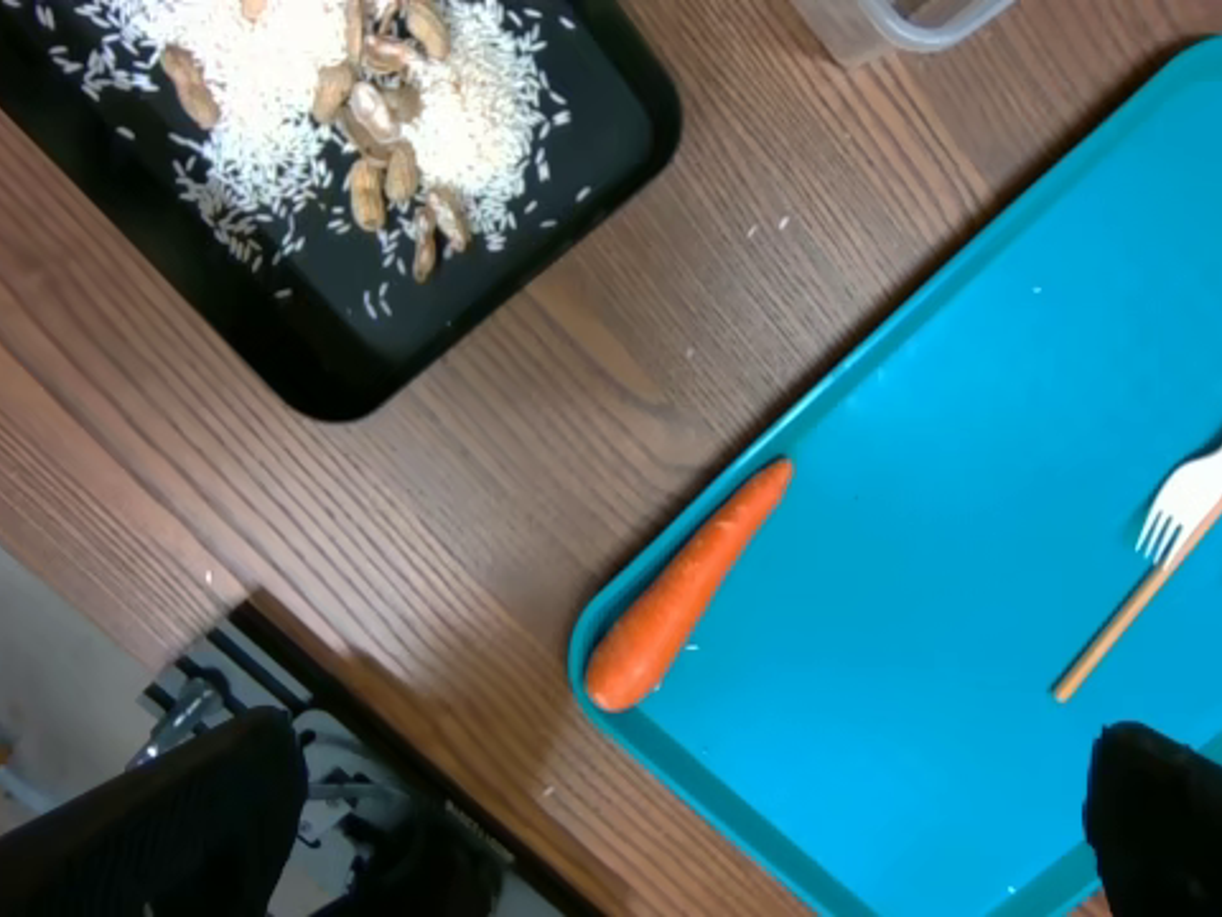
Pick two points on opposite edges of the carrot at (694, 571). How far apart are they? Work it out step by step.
Actual size ≈ 13.1 cm
Endpoints: (598, 706), (771, 463)
Size in pixels = √((771 − 598)² + (706 − 463)²) = 298 px
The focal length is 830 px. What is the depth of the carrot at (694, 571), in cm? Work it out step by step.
Distance = focal length × actual size ÷ size in pixels = 830 × 13.1 ÷ 298 = 36.5 cm
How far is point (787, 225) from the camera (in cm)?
34.3
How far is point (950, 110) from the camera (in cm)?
33.5
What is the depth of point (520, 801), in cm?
40.5
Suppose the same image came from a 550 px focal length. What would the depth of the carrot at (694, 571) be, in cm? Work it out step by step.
Distance = focal length × actual size ÷ size in pixels = 550 × 13.1 ÷ 298 = 24.2 cm
